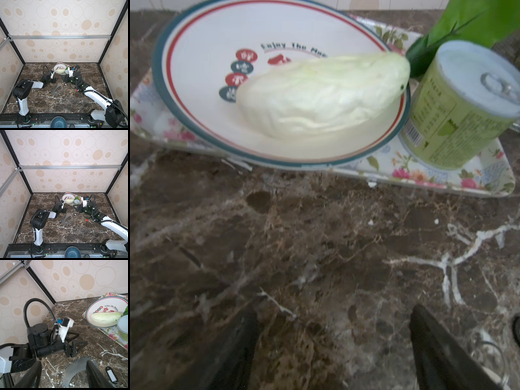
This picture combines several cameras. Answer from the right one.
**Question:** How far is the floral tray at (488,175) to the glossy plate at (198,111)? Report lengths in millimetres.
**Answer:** About 241 millimeters, straight-line.

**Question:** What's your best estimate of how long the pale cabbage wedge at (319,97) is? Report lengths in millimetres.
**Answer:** 121 millimeters or so.

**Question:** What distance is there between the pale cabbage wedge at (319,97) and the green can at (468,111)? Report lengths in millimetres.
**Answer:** Approximately 98 millimeters.

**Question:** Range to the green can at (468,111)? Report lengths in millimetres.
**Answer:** The green can at (468,111) sits about 144 millimeters away.

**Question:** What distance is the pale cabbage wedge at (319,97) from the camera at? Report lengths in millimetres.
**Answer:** About 137 millimeters.

